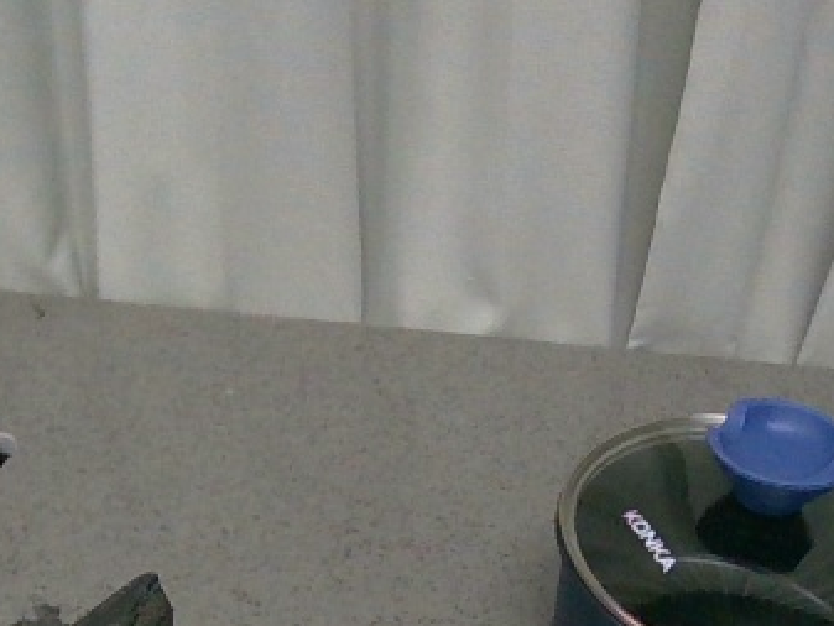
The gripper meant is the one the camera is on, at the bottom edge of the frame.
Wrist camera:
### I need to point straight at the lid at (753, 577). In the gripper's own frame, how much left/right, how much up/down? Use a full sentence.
In the gripper's frame, pointing the fingers straight at the lid at (753, 577) calls for a shift of 96 mm right and 180 mm down.

